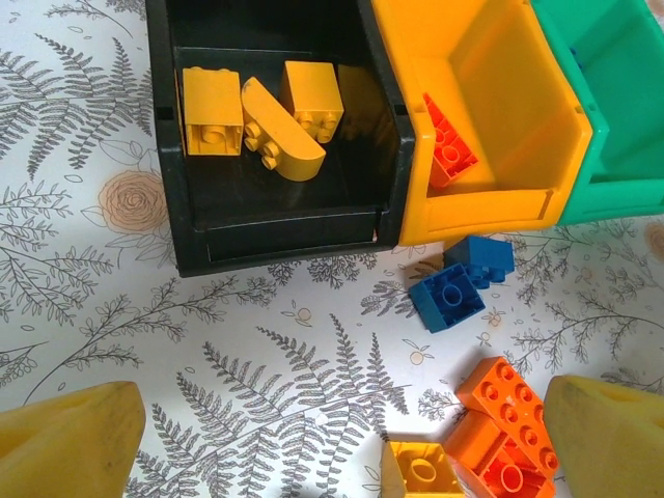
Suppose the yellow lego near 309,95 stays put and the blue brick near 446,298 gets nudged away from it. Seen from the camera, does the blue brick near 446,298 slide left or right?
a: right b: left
a

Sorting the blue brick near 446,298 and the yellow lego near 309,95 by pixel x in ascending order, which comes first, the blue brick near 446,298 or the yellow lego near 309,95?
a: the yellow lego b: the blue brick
a

